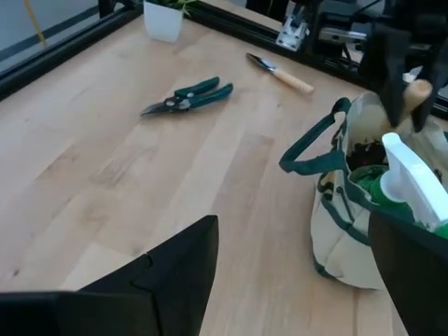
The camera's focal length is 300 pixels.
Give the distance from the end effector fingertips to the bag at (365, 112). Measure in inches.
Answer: 9.6 inches
